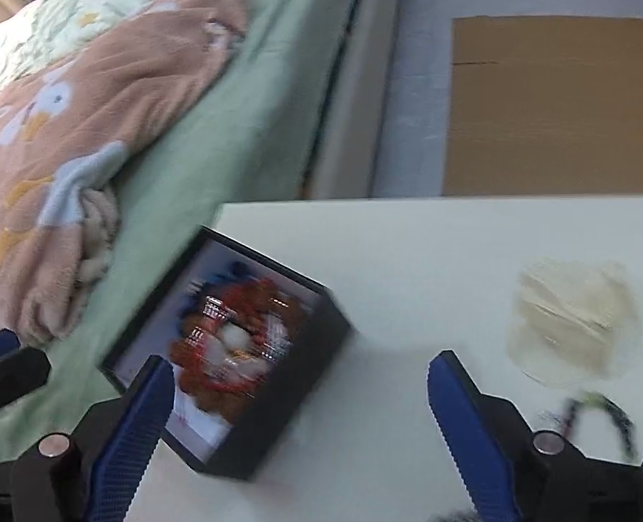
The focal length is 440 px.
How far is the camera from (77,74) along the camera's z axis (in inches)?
18.26

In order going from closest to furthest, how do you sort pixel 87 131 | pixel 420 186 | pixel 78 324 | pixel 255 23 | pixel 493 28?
pixel 78 324 → pixel 87 131 → pixel 255 23 → pixel 420 186 → pixel 493 28

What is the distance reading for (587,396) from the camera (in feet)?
0.643

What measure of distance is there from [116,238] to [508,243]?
35.3 cm

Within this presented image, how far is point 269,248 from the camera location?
1.067ft

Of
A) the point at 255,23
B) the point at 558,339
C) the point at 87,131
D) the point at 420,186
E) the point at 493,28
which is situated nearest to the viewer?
the point at 558,339

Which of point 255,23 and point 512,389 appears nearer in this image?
point 512,389

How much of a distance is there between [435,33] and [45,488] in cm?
132.8

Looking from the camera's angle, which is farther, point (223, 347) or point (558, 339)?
point (223, 347)

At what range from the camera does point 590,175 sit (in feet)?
2.413

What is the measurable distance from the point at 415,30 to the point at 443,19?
10.1cm

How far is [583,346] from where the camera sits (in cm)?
19.6

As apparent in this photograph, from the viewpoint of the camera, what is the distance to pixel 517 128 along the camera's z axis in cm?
85.3

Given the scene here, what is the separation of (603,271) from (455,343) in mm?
96

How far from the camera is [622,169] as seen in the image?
71.0cm

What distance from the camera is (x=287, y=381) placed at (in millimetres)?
221

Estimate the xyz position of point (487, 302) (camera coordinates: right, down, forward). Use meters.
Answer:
(0.099, 0.025, 0.247)

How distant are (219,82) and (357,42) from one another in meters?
0.373

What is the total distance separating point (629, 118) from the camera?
2.473 feet

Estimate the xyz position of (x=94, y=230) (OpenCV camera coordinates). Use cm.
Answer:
(-21.8, -2.8, 38.1)

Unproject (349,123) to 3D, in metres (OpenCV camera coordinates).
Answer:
(0.046, -0.221, 0.678)

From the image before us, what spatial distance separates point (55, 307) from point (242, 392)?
8.67 inches
